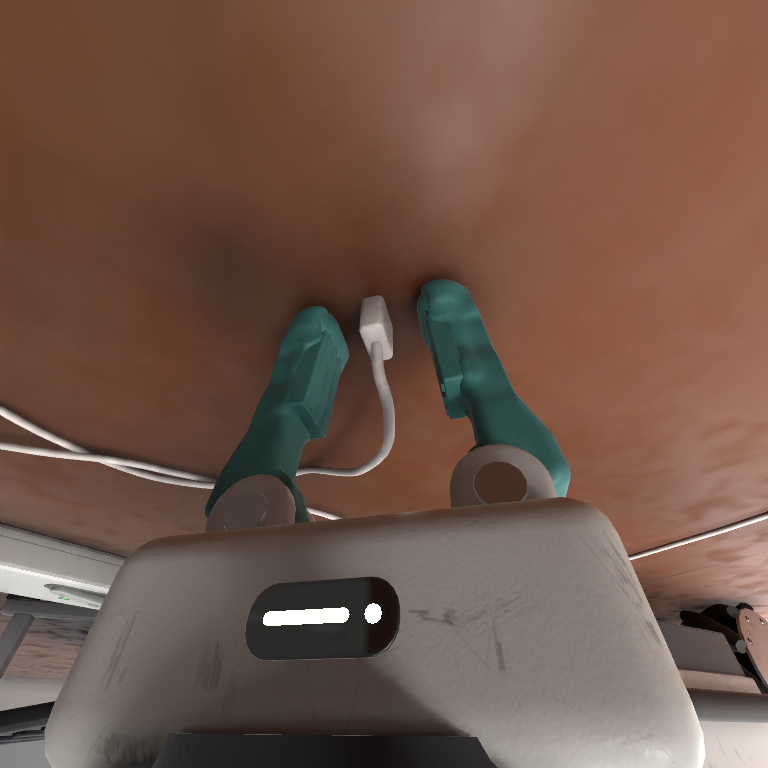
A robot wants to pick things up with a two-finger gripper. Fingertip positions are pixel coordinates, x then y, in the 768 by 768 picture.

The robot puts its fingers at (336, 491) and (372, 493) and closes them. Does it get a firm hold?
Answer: No

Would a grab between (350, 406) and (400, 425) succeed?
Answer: Yes

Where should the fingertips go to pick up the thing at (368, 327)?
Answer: [[338, 421], [398, 434]]

